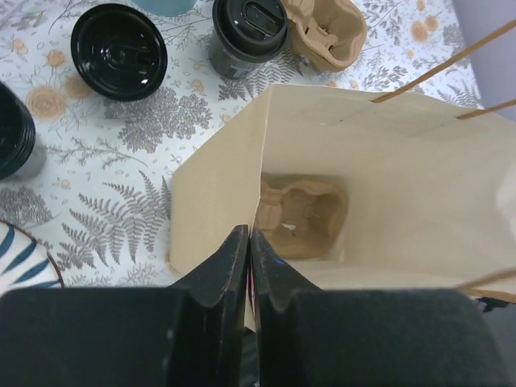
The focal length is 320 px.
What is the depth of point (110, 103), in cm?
38.1
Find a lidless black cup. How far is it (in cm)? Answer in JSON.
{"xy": [22, 152], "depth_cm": 25.3}
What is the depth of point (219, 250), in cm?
10.9
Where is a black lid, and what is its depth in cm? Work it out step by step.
Location: (118, 50)
Opposite edges: (71, 52), (166, 52)
Size in pixels = 166 - 71 = 95 px
Actual size ≈ 8.9 cm
Distance = focal length × actual size / size in pixels = 320 × 8.9 / 95 = 30.0 cm
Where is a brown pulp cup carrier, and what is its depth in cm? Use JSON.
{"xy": [328, 28], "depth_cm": 47.1}
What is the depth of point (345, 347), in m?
0.030
